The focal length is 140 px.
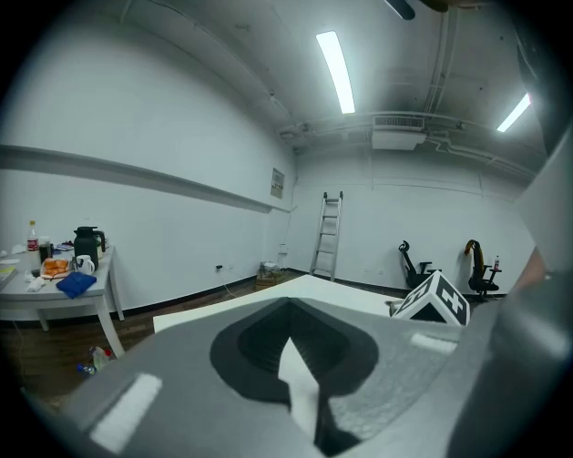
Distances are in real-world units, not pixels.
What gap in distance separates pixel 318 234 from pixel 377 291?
1.547 meters

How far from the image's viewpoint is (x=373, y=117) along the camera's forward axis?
162.4cm

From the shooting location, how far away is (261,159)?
221.5cm

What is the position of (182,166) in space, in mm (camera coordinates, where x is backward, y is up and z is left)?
(-1193, 673, 1112)

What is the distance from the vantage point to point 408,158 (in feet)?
6.531

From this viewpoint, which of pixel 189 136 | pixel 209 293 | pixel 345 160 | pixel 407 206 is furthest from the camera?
pixel 345 160

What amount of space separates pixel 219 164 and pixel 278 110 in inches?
57.83

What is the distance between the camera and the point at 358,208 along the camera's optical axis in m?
2.462

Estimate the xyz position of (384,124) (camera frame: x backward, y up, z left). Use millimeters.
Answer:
(-1647, 1736, -1624)

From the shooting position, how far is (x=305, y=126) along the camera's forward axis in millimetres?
2067

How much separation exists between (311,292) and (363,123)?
275.8 centimetres

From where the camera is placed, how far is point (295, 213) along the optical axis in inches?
121.99

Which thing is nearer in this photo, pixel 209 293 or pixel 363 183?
pixel 209 293

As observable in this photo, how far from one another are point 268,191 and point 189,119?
5.338 ft

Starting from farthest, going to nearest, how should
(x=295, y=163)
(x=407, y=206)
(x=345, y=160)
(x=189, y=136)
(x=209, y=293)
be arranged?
(x=295, y=163) > (x=345, y=160) > (x=407, y=206) > (x=209, y=293) > (x=189, y=136)

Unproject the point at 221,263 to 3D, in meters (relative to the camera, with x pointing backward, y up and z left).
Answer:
(-1.817, -0.492, 0.917)

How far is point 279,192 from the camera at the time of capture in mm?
2732

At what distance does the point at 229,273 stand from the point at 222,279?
0.426 feet

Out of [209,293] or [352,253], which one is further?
[352,253]

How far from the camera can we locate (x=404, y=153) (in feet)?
6.628

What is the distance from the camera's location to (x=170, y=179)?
1182mm

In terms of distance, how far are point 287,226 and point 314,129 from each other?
2.100 meters
